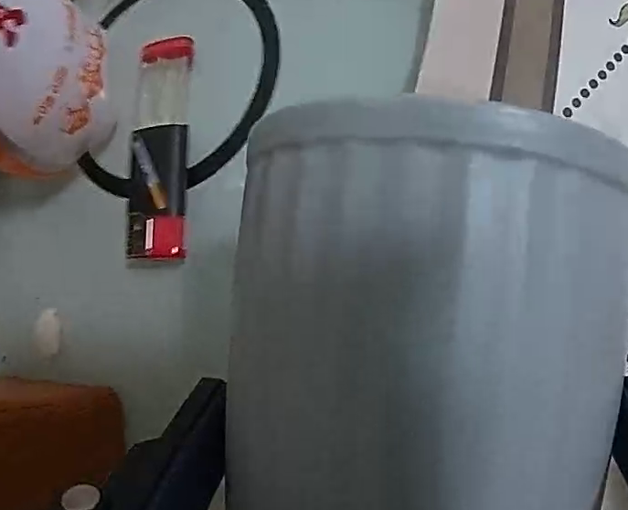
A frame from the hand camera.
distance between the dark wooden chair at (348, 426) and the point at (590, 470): Not in the image.
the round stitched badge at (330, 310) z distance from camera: Not in this picture.
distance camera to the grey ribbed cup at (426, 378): 3.1 in.
